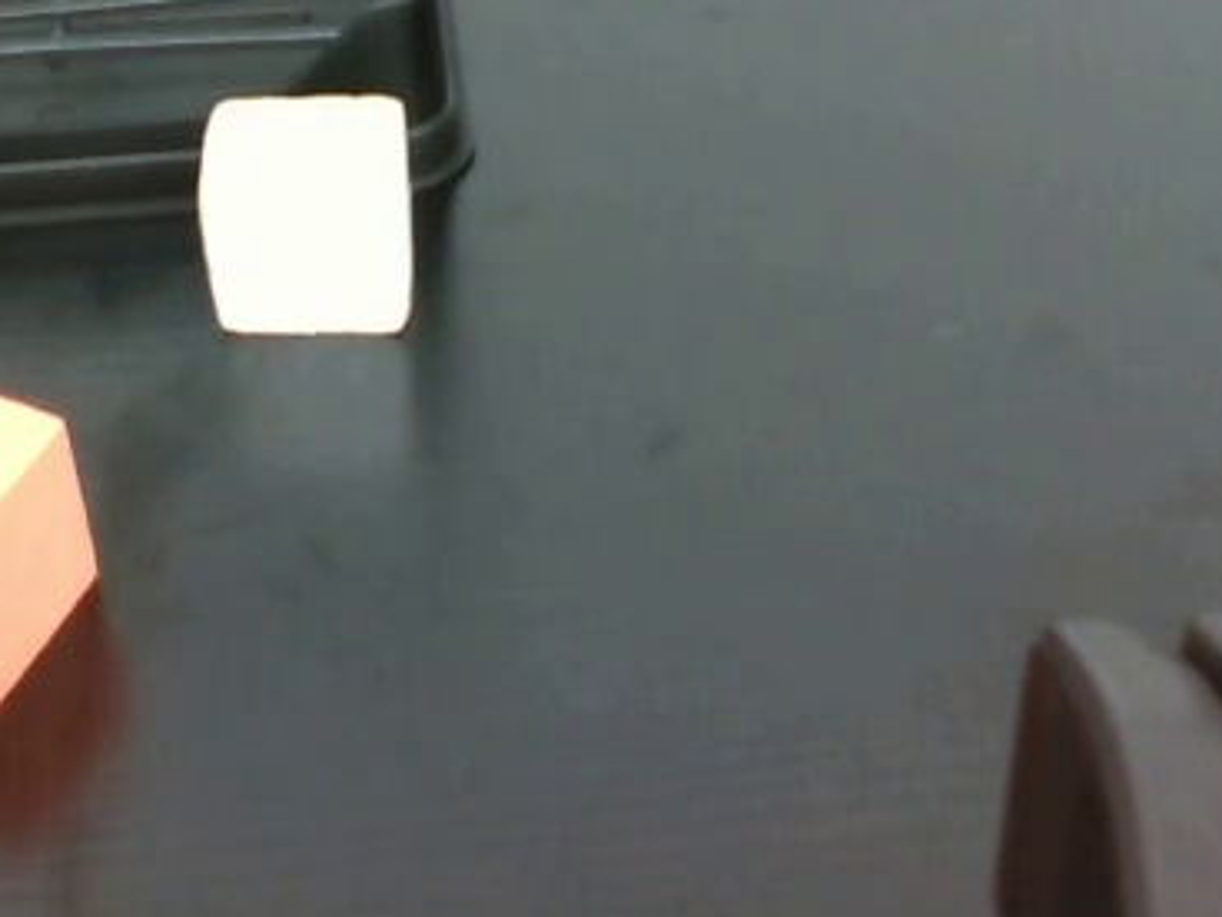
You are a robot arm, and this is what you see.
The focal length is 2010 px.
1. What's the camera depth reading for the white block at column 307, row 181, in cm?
37.1 cm
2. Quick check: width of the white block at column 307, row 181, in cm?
3.9 cm
